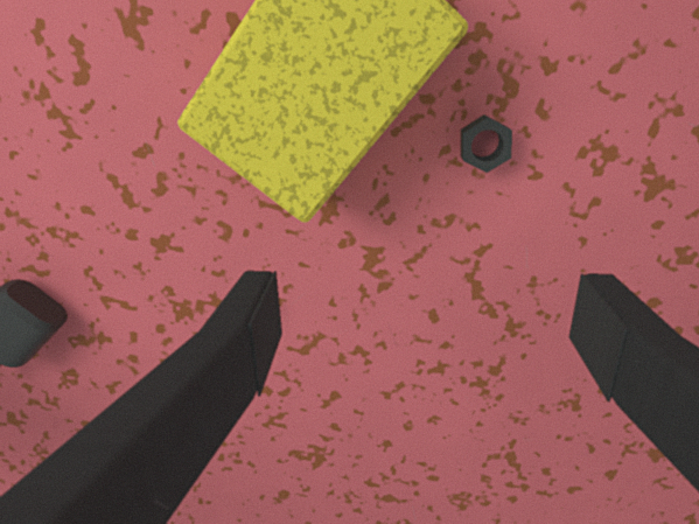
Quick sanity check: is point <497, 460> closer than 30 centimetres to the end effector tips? yes
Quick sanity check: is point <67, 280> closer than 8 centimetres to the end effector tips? no
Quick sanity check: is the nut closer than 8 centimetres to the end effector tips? no
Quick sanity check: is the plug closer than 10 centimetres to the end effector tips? no
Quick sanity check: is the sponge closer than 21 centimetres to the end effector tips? yes
